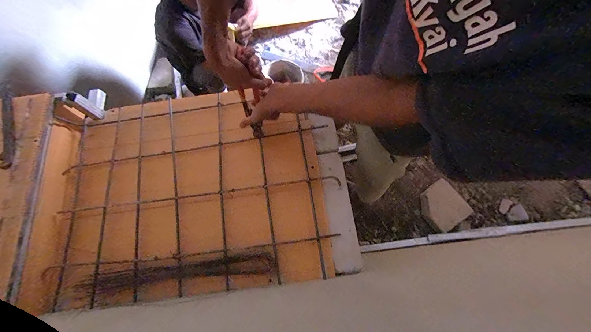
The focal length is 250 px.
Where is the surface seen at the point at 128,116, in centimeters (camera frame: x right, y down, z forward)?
(-49.2, -14.5, 73.0)

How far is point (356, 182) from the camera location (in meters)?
0.633

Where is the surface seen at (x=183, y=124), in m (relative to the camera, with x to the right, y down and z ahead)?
(-0.318, -0.119, 0.705)

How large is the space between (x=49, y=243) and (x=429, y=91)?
0.862 metres

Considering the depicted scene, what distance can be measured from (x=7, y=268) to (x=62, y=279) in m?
0.099

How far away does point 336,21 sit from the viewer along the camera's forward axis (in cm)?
185.3

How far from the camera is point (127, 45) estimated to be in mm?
1557

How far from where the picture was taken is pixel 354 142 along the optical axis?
2.165 feet

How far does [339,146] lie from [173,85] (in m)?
1.437

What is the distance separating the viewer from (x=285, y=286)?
1.857ft

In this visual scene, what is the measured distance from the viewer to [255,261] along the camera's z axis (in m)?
0.570

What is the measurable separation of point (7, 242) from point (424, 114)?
868mm

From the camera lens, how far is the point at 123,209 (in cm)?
64.3

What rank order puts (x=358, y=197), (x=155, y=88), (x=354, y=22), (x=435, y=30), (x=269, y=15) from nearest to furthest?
(x=435, y=30)
(x=354, y=22)
(x=358, y=197)
(x=155, y=88)
(x=269, y=15)

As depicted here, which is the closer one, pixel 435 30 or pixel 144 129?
pixel 435 30

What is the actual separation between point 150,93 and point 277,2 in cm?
118.0

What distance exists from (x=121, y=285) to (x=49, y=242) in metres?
0.212

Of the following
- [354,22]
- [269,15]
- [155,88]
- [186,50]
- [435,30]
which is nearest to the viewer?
[435,30]

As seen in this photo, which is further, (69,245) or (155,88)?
(155,88)

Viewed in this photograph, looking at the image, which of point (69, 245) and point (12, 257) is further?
point (69, 245)

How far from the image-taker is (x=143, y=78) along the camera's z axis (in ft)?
5.630

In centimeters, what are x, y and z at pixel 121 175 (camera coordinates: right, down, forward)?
(-46.9, 2.6, 66.8)

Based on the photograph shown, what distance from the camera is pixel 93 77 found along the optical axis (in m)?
1.385
